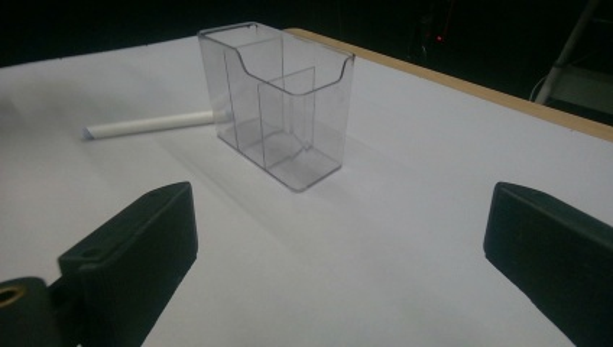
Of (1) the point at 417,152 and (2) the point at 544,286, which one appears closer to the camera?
(2) the point at 544,286

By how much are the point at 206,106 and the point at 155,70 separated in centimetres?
15.8

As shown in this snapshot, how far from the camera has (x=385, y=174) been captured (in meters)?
0.288

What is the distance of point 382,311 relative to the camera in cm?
18.2

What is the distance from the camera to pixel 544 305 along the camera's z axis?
7.1cm

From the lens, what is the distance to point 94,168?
27.7 centimetres

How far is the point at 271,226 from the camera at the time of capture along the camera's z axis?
23.1 cm

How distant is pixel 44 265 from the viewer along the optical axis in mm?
197

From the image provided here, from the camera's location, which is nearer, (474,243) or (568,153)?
(474,243)

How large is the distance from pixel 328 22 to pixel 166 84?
4.289 feet

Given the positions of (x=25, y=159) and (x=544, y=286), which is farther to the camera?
(x=25, y=159)

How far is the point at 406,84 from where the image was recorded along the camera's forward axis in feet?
1.486

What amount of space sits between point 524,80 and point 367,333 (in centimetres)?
193.3

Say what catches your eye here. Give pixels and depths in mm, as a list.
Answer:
- box [278,94]: 216 mm
- pen [149,125]: 326 mm

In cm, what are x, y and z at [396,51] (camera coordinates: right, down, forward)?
(55.0, -73.9, 189.9)

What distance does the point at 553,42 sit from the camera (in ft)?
4.891

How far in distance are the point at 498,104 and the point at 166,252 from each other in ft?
1.482

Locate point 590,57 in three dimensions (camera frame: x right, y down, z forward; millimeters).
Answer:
(1300, -531, 1428)
